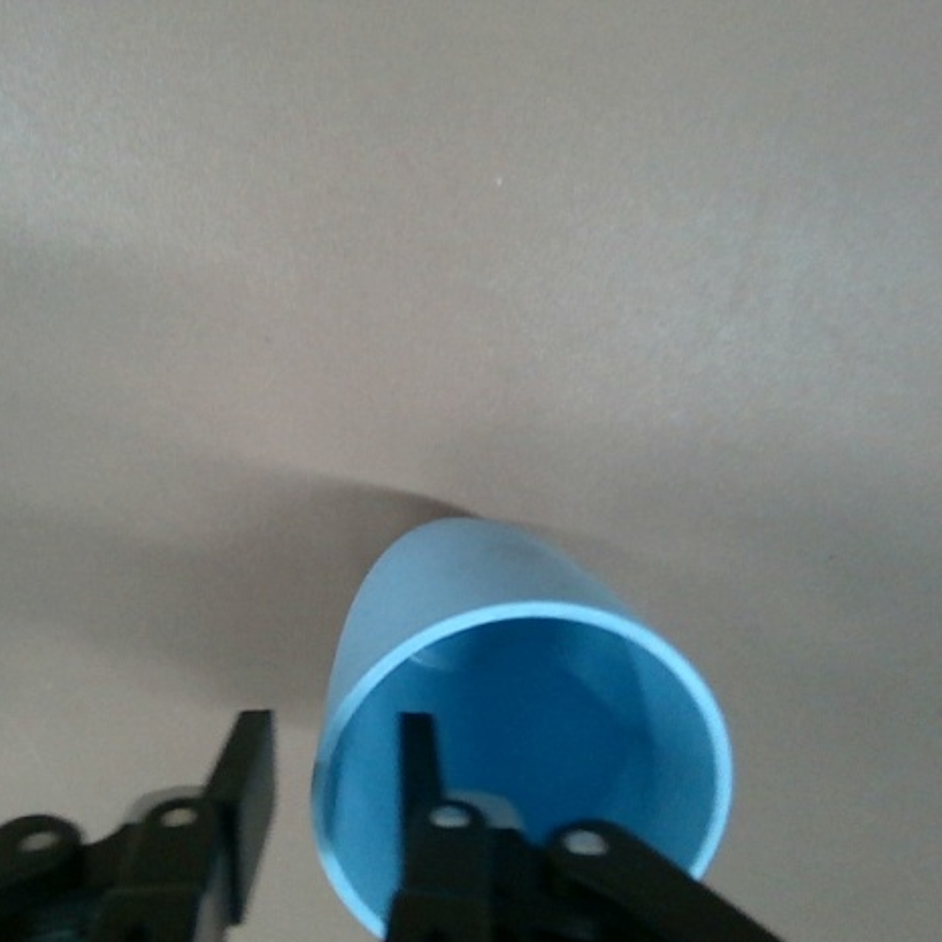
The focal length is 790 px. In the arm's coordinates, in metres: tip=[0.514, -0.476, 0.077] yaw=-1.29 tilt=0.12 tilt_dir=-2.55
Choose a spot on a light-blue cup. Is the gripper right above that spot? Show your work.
Light-blue cup: at (571, 716)
Where the gripper would land: (333, 790)
Error right in the image ≈ 0.058 m
Error up in the image ≈ 0.000 m
Image right, in the arm's axes = (cos(yaw), sin(yaw)) = (cos(-1.29), sin(-1.29)) = (0.277, -0.961)
Image up, in the arm's axes = (-sin(yaw), cos(yaw)) = (0.961, 0.277)
Move = error right × image right + error up × image up = 0.058 × (0.277, -0.961) + 0.000 × (0.961, 0.277) = (0.016, -0.056) m
Target = tip + move = (0.514, -0.476) + (0.016, -0.056) = (0.530, -0.532) m
Length of the move = √(0.016² + (-0.056)²) = 0.058 m
Lined up (within 0.02 m)? 0.058 ≥ 0.02, so no
